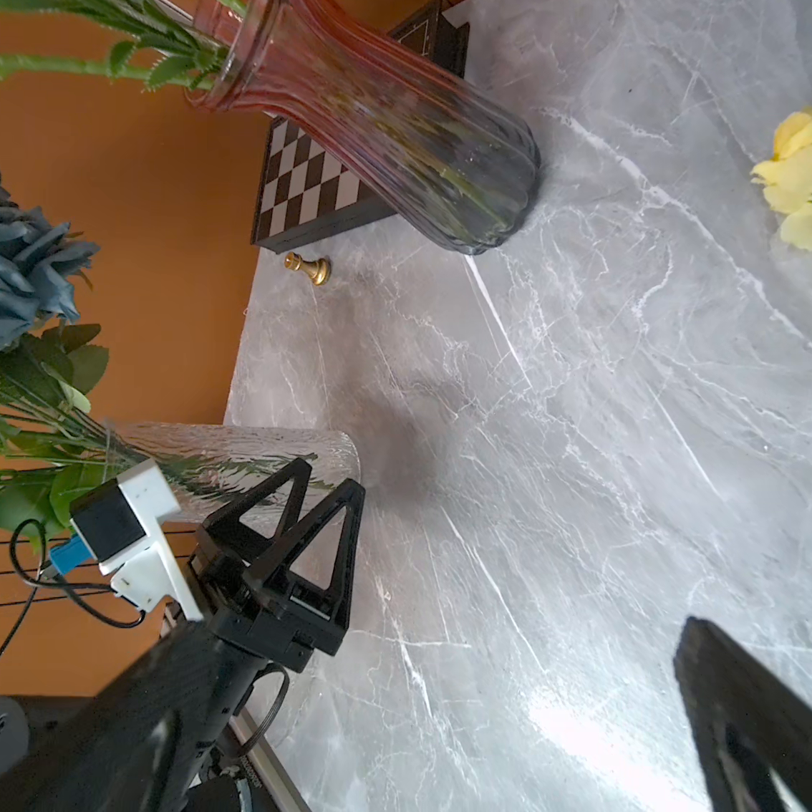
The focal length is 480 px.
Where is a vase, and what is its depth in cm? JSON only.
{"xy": [442, 151], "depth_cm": 30.8}
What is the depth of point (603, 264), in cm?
31.1
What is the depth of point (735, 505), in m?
0.239
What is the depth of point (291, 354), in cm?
57.4
